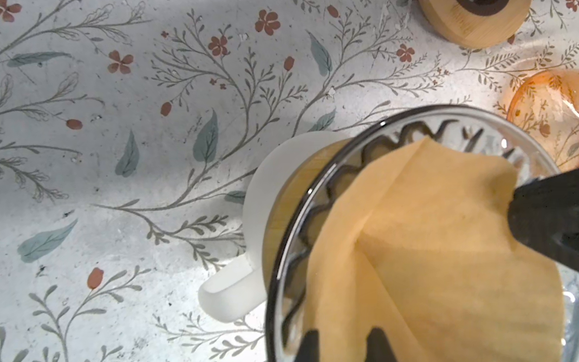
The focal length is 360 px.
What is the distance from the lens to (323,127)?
0.26 m

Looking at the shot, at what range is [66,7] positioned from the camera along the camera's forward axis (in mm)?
227

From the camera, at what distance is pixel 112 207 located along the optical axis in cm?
23.8

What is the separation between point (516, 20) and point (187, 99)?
246 mm

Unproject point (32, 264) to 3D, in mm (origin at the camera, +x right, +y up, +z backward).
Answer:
(-141, -42, -233)

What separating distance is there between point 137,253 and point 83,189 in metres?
0.05

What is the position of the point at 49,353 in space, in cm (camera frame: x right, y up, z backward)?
(-13.2, -8.8, -23.7)

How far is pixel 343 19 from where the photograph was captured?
25.3 centimetres

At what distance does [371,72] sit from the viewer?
0.849ft

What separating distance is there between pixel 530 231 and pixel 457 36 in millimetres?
179

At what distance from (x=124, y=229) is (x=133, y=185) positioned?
0.03 metres

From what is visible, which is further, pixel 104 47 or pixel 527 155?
pixel 104 47

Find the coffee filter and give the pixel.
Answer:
[430, 278]

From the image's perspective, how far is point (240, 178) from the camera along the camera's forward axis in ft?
0.81

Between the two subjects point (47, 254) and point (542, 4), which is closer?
point (47, 254)

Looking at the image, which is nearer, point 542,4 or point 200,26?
point 200,26

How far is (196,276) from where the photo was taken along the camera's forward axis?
0.812ft

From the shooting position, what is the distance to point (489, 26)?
0.24 metres

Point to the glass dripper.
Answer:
(317,200)
